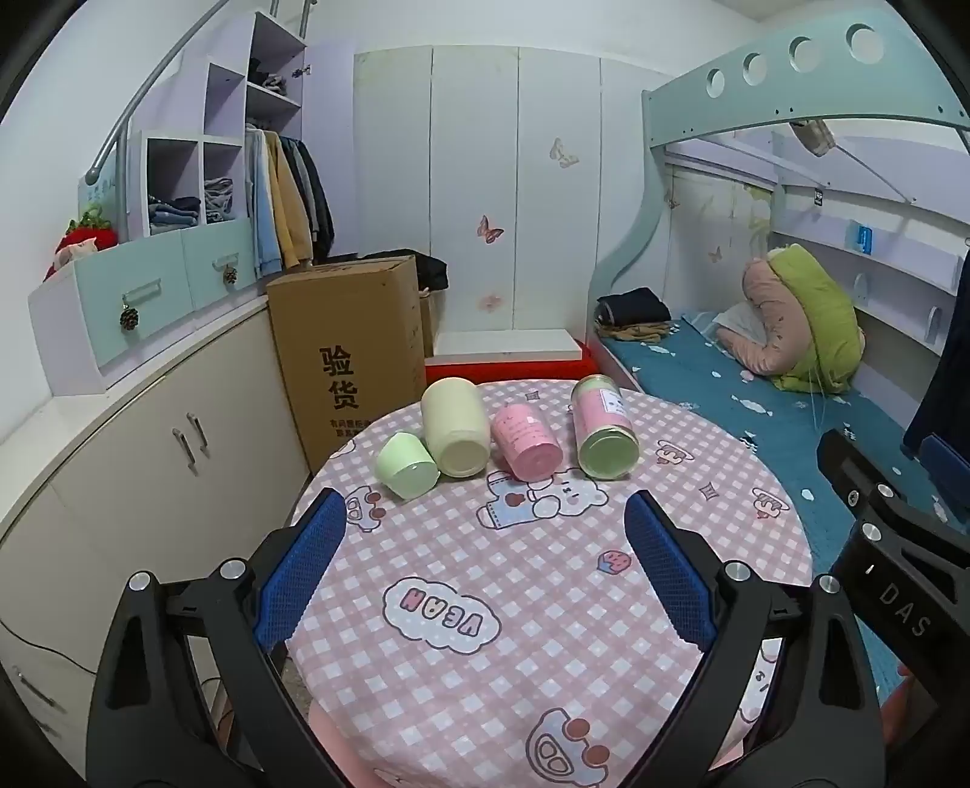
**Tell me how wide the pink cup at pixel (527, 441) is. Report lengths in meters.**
About 0.056 m across.

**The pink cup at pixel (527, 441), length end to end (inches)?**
Approximately 3.6 in.

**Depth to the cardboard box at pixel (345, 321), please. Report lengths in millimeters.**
I'd estimate 1048 mm.

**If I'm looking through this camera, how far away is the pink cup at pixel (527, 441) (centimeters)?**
It's about 37.8 cm away.

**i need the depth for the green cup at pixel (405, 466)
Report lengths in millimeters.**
Maybe 354 mm.

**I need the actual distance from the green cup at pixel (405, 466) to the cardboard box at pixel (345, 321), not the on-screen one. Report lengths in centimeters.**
Approximately 82.3 cm.

